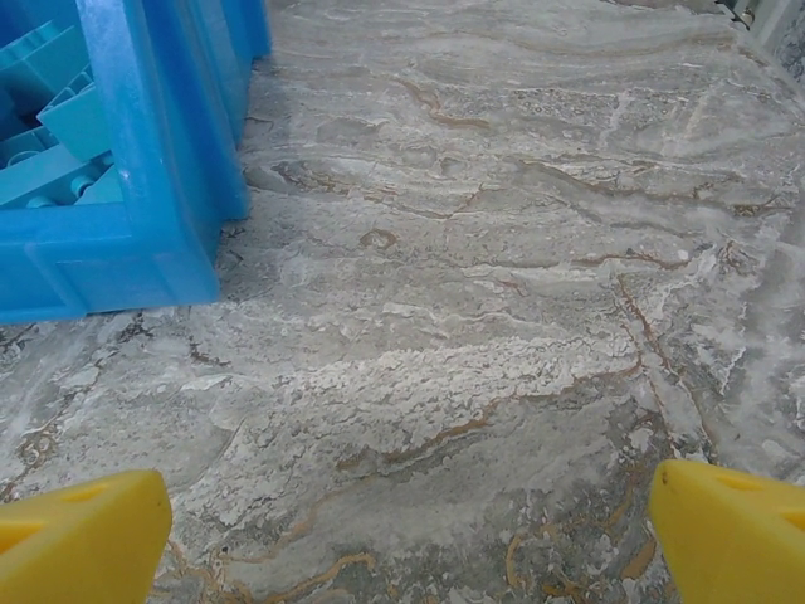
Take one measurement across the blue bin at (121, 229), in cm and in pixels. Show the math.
True size ≈ 8.4 cm
Edges: (13, 161), (238, 161)
Size in the image = 238 − 13 = 225 px
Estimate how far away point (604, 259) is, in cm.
19.6
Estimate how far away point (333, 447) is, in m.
0.152
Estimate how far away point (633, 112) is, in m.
0.257
